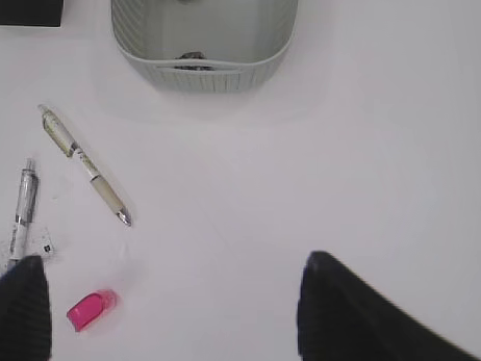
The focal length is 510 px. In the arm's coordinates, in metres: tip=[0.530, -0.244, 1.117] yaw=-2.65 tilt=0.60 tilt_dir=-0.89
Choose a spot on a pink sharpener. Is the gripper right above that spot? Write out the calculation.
Pink sharpener: at (101, 301)
Spot straight below the gripper: (210, 249)
Offset right in the picture ~ -0.088 m
Offset up in the picture ~ -0.040 m
Picture right, in the arm's axes = (cos(yaw), sin(yaw)) = (cos(-2.65), sin(-2.65)) = (-0.882, -0.472)
Picture up, in the arm's axes = (-sin(yaw), cos(yaw)) = (0.472, -0.882)
Move = offset right * picture right + offset up * picture up = -0.088 * (-0.882, -0.472) + (-0.040) * (0.472, -0.882) = (0.059, 0.077) m
Target = tip + move = (0.530, -0.244) + (0.059, 0.077) = (0.589, -0.167) m
Distance to move = sqrt(0.059**2 + 0.077**2) = 0.097 m
Lined up (within 0.02 m)? 0.097 >= 0.02, so no
